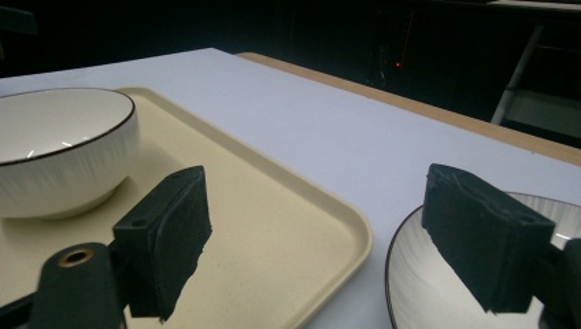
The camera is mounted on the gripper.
For my depth test, please say which of the plate near <426, 288> and the surface at <461, 261> is the farther object.
=> the plate near <426, 288>
The surface at <454, 66> vs the bowl near <60, 154>, which is nearer the lens?
=> the bowl near <60, 154>
Can you estimate how far the surface at <393, 102> is from the bowl near <60, 154>? Report lengths in millimetres.
=> 427mm
Camera distance of the surface at <206, 71>? Report lengths in millimetres.
=> 502mm
